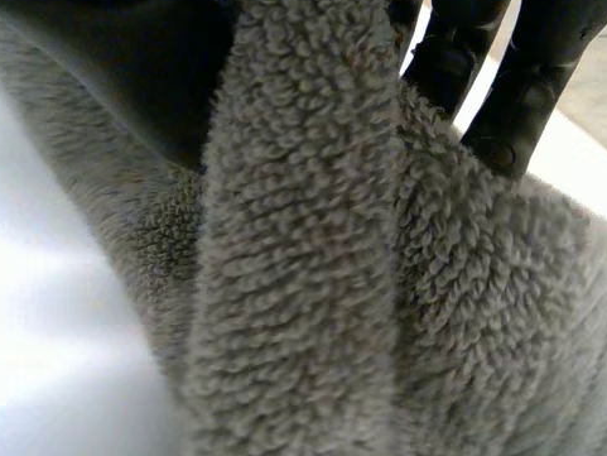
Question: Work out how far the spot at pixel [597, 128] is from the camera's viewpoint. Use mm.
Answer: ~576 mm

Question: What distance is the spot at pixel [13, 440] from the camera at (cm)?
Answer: ~20.9 cm

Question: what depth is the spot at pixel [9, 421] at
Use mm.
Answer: ~212 mm

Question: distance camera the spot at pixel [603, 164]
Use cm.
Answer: ~53.2 cm

